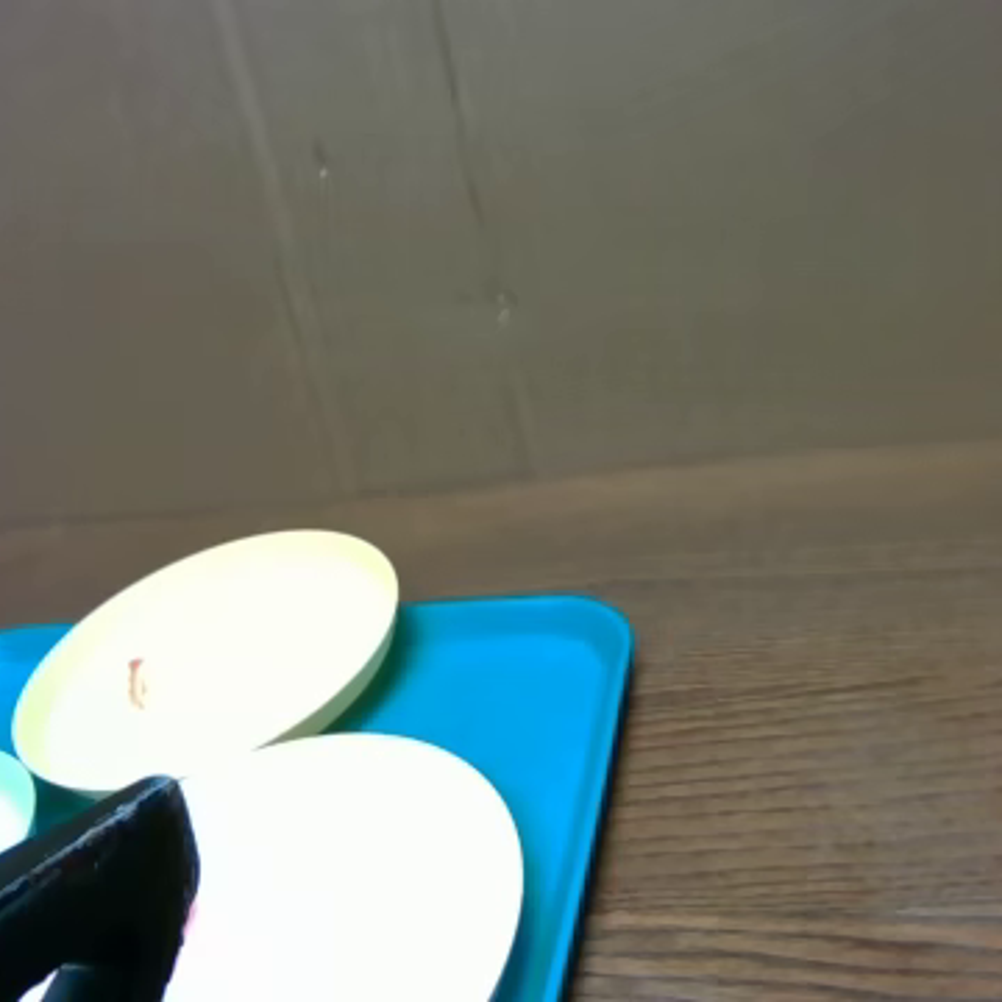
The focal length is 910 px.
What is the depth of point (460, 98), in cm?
54.8
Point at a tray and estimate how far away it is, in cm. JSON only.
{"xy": [502, 683], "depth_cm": 42.9}
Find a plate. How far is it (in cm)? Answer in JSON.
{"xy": [218, 663], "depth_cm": 46.6}
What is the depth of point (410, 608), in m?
0.489
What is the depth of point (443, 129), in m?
0.557
